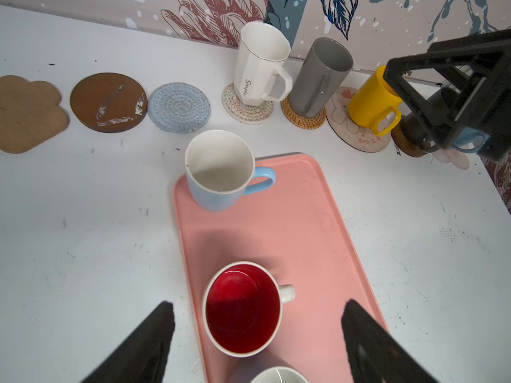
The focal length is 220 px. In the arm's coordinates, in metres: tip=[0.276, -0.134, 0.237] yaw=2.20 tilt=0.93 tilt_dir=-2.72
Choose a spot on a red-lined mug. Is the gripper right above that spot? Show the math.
Red-lined mug: pixel (244, 298)
Spot straight below the gripper: (210, 301)
Gap right in the picture: about 0.046 m
Gap up in the picture: about 0.002 m
Picture right, in the arm's axes = (cos(yaw), sin(yaw)) = (cos(2.20), sin(2.20)) = (-0.589, 0.808)
Picture up, in the arm's axes = (-sin(yaw), cos(yaw)) = (-0.808, -0.589)
Move = gap right * picture right + gap up * picture up = 0.046 * (-0.589, 0.808) + 0.002 * (-0.808, -0.589) = (-0.029, 0.036) m
New position = tip + move = (0.276, -0.134) + (-0.029, 0.036) = (0.247, -0.098) m
Distance to move = sqrt((-0.029)^2 + 0.036^2) = 0.046 m
Lined up (within 0.02 m)? 0.046 >= 0.02, so no
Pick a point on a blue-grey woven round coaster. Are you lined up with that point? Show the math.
Blue-grey woven round coaster: pixel (178, 105)
Spot straight below the gripper: (210, 301)
Gap right in the picture: about -0.080 m
Gap up in the picture: about 0.296 m
Picture right, in the arm's axes = (cos(yaw), sin(yaw)) = (cos(2.20), sin(2.20)) = (-0.589, 0.808)
Picture up, in the arm's axes = (-sin(yaw), cos(yaw)) = (-0.808, -0.589)
Move = gap right * picture right + gap up * picture up = -0.080 * (-0.589, 0.808) + 0.296 * (-0.808, -0.589) = (-0.192, -0.239) m
New position = tip + move = (0.276, -0.134) + (-0.192, -0.239) = (0.084, -0.373) m
Distance to move = sqrt((-0.192)^2 + (-0.239)^2) = 0.307 m
Lined up (within 0.02 m)? 0.307 >= 0.02, so no
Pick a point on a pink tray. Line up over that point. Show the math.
Pink tray: pixel (282, 229)
Spot straight below the gripper: (210, 301)
Gap right in the picture: about 0.110 m
Gap up in the picture: about 0.098 m
Picture right, in the arm's axes = (cos(yaw), sin(yaw)) = (cos(2.20), sin(2.20)) = (-0.589, 0.808)
Picture up, in the arm's axes = (-sin(yaw), cos(yaw)) = (-0.808, -0.589)
Move = gap right * picture right + gap up * picture up = 0.110 * (-0.589, 0.808) + 0.098 * (-0.808, -0.589) = (-0.144, 0.031) m
New position = tip + move = (0.276, -0.134) + (-0.144, 0.031) = (0.132, -0.103) m
Distance to move = sqrt((-0.144)^2 + 0.031^2) = 0.147 m
Lined up before the move (within 0.02 m)? 0.147 >= 0.02, so no
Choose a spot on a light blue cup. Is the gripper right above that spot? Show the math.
Light blue cup: pixel (210, 149)
Spot straight below the gripper: (210, 301)
Gap right in the picture: about -0.020 m
Gap up in the picture: about 0.175 m
Picture right, in the arm's axes = (cos(yaw), sin(yaw)) = (cos(2.20), sin(2.20)) = (-0.589, 0.808)
Picture up, in the arm's axes = (-sin(yaw), cos(yaw)) = (-0.808, -0.589)
Move = gap right * picture right + gap up * picture up = -0.020 * (-0.589, 0.808) + 0.175 * (-0.808, -0.589) = (-0.130, -0.119) m
New position = tip + move = (0.276, -0.134) + (-0.130, -0.119) = (0.146, -0.253) m
Distance to move = sqrt((-0.130)^2 + (-0.119)^2) = 0.176 m
Lined up (within 0.02 m)? 0.176 >= 0.02, so no
